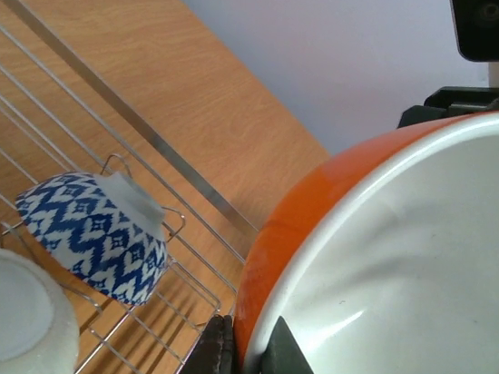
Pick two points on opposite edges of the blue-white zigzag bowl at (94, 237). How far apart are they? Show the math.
Real size ~ 9.8 cm
Opposite edges: (49, 178), (158, 279)
Size in the image = sqrt((158 - 49)**2 + (279 - 178)**2) = 149 px
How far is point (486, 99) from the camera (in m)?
0.162
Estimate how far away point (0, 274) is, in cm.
16.6
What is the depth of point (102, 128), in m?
0.406
